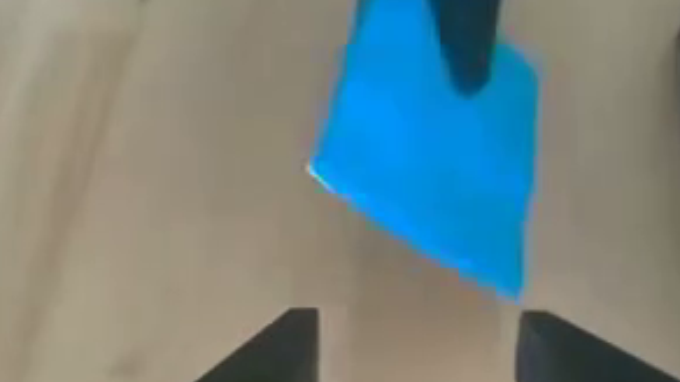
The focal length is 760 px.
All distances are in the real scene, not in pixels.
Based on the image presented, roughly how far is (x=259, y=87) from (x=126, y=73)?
0.164 feet

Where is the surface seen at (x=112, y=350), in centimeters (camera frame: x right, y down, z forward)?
(-6.9, 4.8, 22.6)

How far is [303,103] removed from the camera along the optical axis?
26.9cm

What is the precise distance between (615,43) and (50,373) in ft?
0.725

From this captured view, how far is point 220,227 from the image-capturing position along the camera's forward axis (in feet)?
0.806

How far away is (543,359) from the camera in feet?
0.297

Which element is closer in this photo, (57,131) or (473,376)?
(473,376)

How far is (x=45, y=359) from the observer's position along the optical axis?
22.5cm

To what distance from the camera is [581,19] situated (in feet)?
0.920

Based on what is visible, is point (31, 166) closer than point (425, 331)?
No

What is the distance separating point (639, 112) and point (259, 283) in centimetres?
14.0

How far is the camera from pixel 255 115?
0.267m

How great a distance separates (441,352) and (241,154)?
0.096m

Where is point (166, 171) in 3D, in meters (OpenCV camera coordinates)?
(-0.059, -0.006, 0.258)

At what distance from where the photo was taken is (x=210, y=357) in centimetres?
22.3

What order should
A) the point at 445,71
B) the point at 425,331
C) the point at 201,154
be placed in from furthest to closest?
1. the point at 201,154
2. the point at 425,331
3. the point at 445,71

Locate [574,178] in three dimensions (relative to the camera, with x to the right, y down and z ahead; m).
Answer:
(0.077, -0.004, 0.247)

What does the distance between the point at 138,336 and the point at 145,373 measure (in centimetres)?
1.2

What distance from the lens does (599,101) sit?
262 millimetres

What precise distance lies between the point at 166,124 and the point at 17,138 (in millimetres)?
53

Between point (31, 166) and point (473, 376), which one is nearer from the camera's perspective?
point (473, 376)

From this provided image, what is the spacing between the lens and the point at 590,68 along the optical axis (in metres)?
0.269

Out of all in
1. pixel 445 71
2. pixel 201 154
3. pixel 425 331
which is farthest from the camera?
pixel 201 154
